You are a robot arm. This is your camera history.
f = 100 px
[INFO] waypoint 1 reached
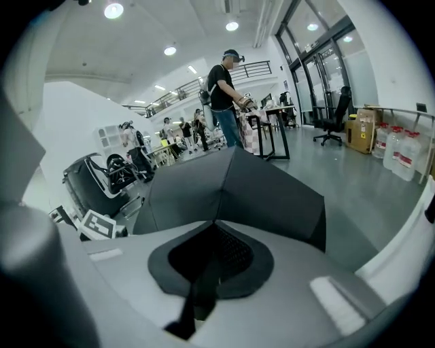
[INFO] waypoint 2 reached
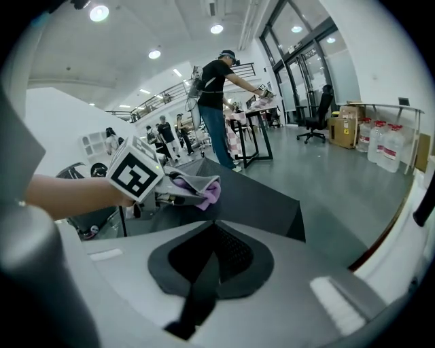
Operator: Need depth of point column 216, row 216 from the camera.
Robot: 0.8 feet
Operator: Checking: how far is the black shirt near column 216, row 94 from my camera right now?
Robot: 3.7 feet
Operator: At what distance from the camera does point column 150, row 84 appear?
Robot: 14.6 feet
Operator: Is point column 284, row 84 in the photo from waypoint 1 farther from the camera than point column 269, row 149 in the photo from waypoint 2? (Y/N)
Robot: Y
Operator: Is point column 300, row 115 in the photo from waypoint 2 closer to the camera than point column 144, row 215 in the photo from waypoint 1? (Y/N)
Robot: N
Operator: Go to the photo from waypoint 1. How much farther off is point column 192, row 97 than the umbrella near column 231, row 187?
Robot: 14.9 feet
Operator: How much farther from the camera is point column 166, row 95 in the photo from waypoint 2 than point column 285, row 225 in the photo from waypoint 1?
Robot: 15.1 feet
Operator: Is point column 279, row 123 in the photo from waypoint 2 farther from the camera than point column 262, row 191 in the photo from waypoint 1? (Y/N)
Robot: Y
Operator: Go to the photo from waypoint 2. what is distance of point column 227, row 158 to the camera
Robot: 4.6 feet
